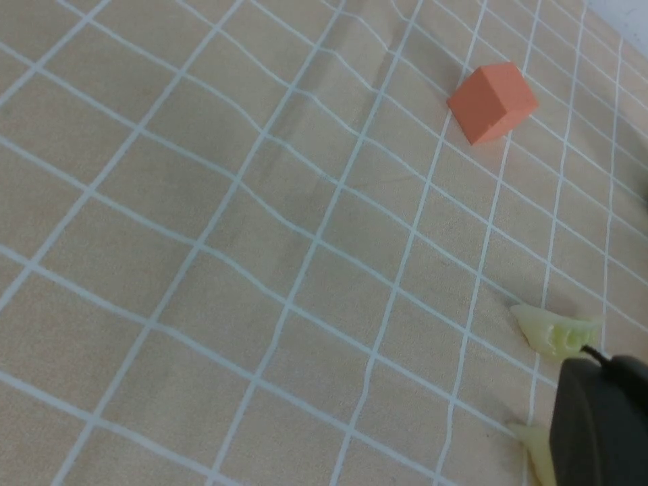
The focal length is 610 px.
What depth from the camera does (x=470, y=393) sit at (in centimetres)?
32.1

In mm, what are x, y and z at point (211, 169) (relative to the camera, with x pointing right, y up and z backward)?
(-55, 36, -303)

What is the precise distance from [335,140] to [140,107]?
0.11m

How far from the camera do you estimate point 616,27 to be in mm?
583

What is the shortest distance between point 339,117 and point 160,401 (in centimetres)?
19.7

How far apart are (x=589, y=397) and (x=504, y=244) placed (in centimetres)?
30.6

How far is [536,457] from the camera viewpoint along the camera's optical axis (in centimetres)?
31.6

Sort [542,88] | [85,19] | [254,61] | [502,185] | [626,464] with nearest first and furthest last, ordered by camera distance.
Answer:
[626,464] < [85,19] < [254,61] < [502,185] < [542,88]

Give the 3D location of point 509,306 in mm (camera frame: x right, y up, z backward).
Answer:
(114, -39, -366)

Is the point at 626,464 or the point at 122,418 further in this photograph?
the point at 122,418

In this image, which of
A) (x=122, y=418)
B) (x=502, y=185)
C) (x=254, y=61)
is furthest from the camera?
(x=502, y=185)

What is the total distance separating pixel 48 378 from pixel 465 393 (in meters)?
0.20

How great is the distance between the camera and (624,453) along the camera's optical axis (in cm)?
7.8

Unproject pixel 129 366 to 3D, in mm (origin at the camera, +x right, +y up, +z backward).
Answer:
(-76, -48, -243)

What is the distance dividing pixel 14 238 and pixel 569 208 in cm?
36.3

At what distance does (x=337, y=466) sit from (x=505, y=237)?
0.20m

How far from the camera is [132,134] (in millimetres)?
291

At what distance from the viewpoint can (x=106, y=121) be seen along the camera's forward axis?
0.29m

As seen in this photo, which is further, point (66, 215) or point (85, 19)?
point (85, 19)

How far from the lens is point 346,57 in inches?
15.45

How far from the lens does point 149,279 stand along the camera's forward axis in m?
0.26

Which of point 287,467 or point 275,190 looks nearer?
point 287,467

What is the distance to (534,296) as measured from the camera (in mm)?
381
